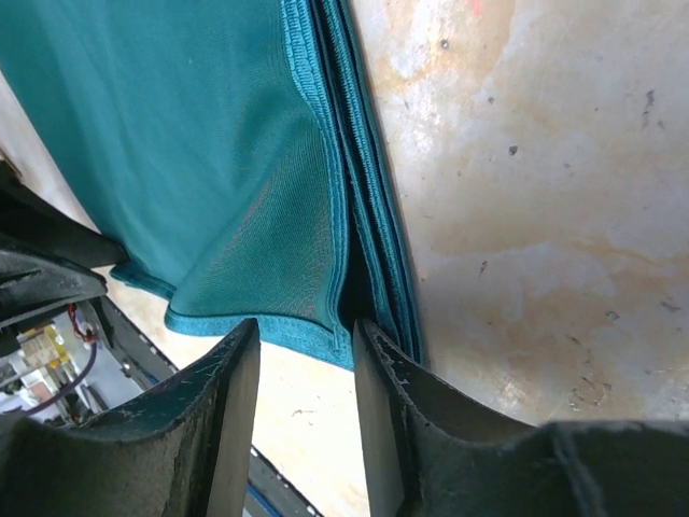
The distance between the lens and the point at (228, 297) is twenty centimetres.
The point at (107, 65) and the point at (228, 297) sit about eleven centimetres from each other.
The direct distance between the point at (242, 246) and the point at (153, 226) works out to nine centimetres.
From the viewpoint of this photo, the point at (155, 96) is eighteen centimetres away.
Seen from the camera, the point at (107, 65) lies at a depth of nineteen centimetres.
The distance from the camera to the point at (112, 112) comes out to twenty-one centimetres.
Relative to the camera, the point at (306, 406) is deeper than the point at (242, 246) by four centimetres.
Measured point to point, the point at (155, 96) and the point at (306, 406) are fifteen centimetres apart.
